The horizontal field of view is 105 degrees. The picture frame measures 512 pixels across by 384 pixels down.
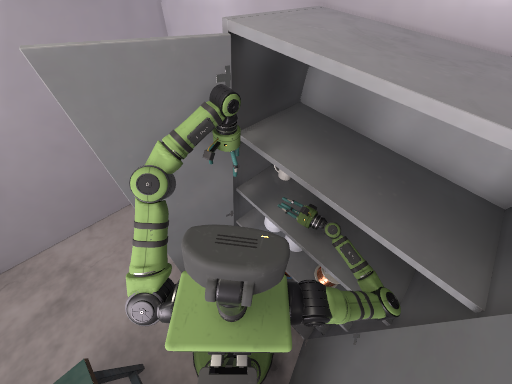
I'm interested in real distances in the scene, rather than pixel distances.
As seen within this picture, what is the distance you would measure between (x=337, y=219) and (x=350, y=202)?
1.324 ft

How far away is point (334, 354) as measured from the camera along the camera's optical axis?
95.1 cm

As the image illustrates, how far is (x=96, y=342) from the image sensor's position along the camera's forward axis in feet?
4.81

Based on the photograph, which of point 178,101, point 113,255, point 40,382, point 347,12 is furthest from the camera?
point 113,255

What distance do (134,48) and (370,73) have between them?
0.49 meters

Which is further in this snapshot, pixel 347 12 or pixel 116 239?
pixel 116 239

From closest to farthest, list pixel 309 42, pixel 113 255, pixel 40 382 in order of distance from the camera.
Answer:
1. pixel 309 42
2. pixel 40 382
3. pixel 113 255

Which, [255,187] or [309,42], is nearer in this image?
[309,42]

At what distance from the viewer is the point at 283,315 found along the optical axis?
45.9cm

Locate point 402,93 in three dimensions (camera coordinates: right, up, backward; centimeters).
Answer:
(24.2, 16.3, -32.7)

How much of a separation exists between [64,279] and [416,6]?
270.9 cm

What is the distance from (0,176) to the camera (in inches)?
52.13

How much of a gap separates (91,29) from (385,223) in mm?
1873

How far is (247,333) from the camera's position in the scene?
0.43 metres

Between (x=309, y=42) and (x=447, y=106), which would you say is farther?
(x=309, y=42)

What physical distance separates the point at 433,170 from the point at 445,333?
0.53m

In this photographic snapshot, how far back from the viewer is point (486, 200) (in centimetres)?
66.3

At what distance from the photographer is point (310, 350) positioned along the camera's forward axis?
4.192ft

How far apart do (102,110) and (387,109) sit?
35.70 inches

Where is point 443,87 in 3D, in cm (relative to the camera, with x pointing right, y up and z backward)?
(31.7, 17.7, -33.5)

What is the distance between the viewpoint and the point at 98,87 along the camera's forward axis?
1.487 ft

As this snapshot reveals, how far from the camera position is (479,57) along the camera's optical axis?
1.532ft

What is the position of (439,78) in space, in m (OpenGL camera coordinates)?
(0.333, 0.206, -0.360)
